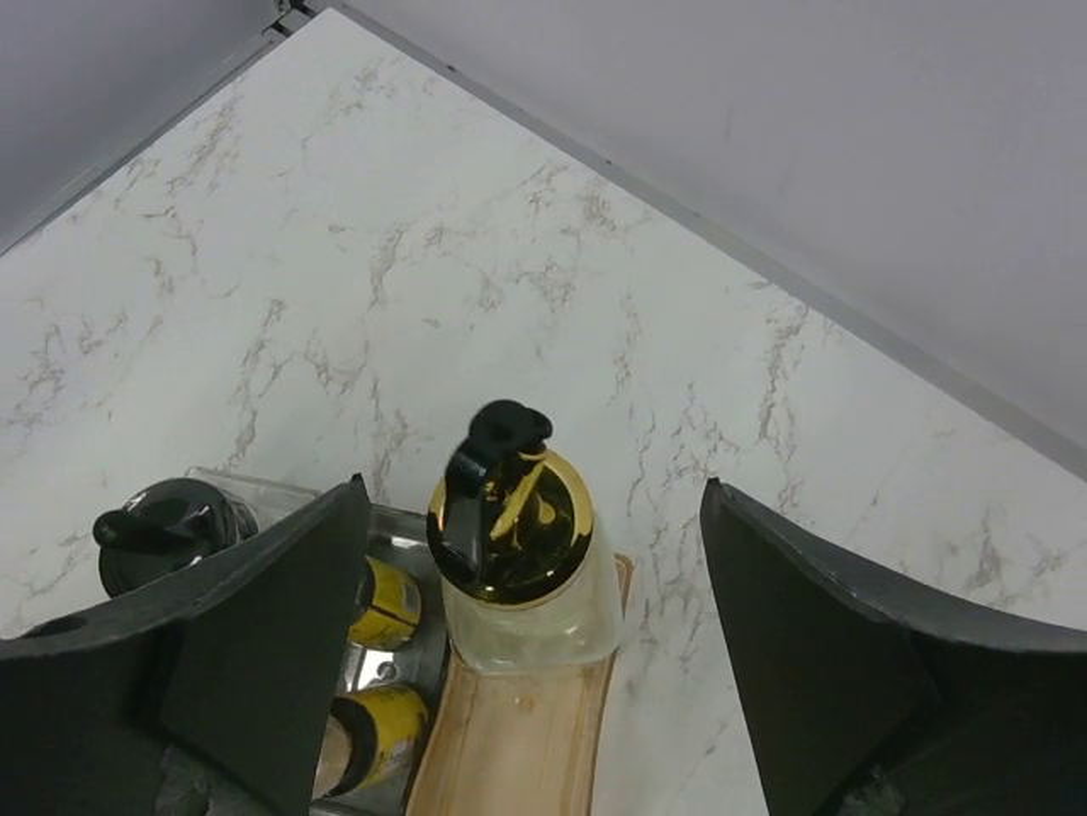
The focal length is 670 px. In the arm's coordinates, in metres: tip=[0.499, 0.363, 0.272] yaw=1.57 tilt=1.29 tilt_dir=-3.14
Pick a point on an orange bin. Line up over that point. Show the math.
Orange bin: pixel (508, 759)
Spot straight below the gripper: (543, 626)
Error right in the image ≈ -0.019 m
Error up in the image ≈ -0.068 m
Image right, in the arm's axes = (cos(yaw), sin(yaw)) = (cos(1.57), sin(1.57)) = (0.001, 1.000)
Image up, in the arm's axes = (-sin(yaw), cos(yaw)) = (-1.000, 0.001)
Move = error right × image right + error up × image up = -0.019 × (0.001, 1.000) + (-0.068) × (-1.000, 0.001) = (0.068, -0.019) m
Goal = tip + move = (0.499, 0.363) + (0.068, -0.019) = (0.567, 0.344) m
Distance to move = √(0.068² + (-0.019)²) = 0.071 m
Already lined up (within 0.02 m)? 0.071 ≥ 0.02, so no
